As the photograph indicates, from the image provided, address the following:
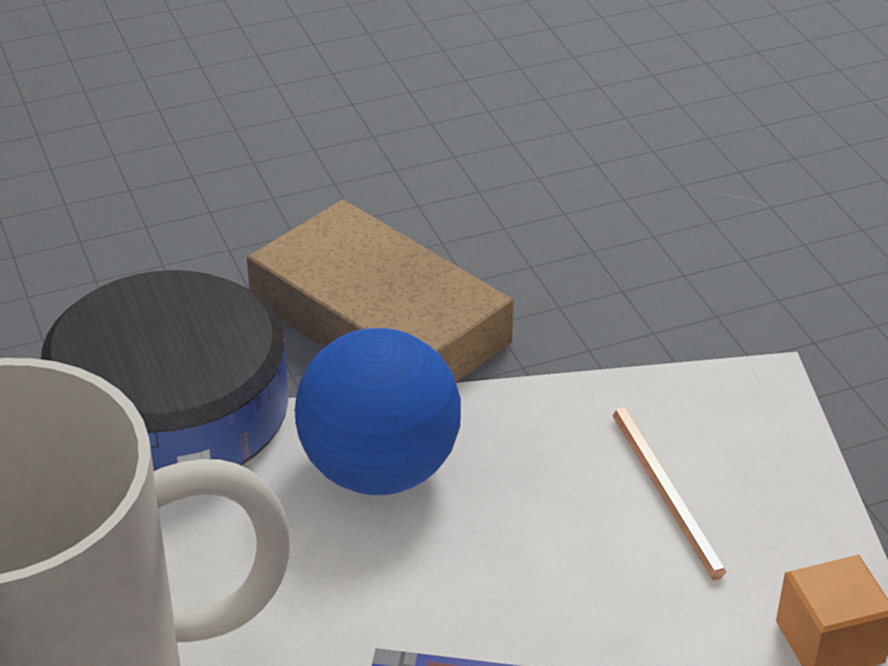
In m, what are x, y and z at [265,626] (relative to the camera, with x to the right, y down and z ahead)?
(-0.057, 0.094, 0.587)

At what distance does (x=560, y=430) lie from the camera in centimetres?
65.7

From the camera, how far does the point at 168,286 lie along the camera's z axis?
2.176 ft

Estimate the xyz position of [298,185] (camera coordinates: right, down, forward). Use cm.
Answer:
(-6.1, -6.2, 77.2)

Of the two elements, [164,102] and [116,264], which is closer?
[116,264]

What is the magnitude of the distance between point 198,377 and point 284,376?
0.116ft

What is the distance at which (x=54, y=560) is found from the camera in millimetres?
469

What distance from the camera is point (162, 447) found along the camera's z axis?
2.024 feet

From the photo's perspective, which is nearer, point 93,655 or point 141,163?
point 93,655

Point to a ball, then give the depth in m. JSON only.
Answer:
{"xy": [377, 411], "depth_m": 0.594}

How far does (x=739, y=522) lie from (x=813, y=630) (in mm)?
70

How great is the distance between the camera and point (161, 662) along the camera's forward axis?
53.0cm

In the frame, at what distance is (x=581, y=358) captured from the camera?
2.259 feet

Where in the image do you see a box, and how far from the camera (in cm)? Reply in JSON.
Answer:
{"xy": [378, 288], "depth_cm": 68.2}

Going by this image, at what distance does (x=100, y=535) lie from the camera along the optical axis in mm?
476

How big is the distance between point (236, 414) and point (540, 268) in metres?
0.162

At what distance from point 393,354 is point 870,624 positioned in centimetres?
17.4

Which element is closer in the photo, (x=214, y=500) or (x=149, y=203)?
(x=214, y=500)

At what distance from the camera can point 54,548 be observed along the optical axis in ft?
1.892
